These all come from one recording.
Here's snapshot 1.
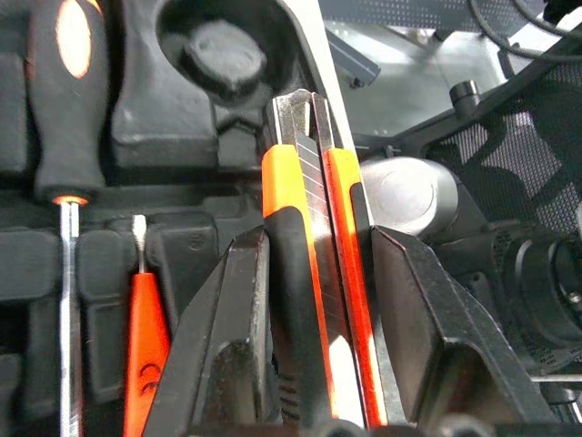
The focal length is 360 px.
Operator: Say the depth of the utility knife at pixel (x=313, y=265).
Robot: 86mm
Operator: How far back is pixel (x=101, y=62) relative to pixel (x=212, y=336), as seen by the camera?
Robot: 66mm
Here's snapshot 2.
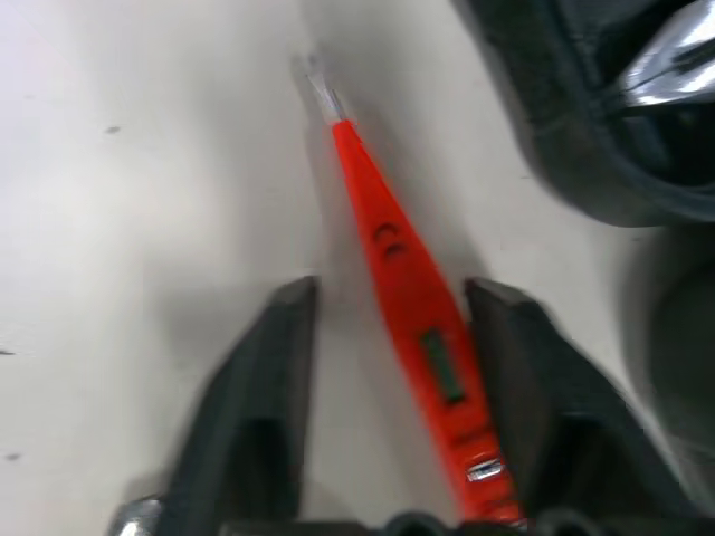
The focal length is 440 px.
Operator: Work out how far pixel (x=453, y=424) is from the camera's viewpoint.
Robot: 94mm
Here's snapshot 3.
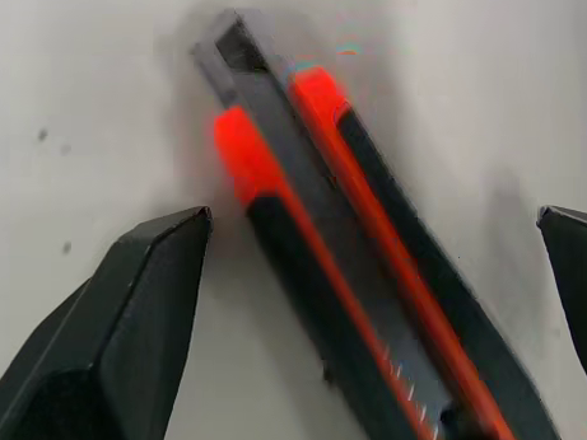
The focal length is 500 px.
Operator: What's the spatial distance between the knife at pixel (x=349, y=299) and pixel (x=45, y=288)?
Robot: 56mm
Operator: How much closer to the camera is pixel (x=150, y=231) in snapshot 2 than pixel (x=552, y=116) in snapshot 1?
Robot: 335mm
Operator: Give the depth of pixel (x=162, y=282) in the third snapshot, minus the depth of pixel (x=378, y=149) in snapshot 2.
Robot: -26mm
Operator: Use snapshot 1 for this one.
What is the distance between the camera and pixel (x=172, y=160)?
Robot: 127mm
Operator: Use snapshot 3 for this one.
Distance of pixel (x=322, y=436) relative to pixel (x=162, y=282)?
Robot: 46mm
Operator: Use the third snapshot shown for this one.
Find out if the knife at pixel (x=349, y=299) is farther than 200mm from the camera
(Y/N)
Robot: N
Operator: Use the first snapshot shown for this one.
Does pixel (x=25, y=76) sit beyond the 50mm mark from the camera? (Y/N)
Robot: Y
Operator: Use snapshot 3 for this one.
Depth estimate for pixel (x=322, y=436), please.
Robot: 98mm
